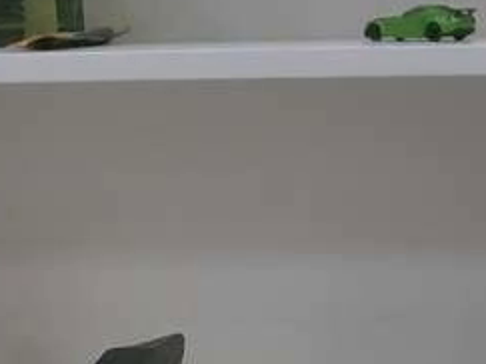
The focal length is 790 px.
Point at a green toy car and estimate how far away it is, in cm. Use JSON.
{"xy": [431, 23], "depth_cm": 53.2}
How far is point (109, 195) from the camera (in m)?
0.745
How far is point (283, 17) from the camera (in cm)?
70.4
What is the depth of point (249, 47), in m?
0.508
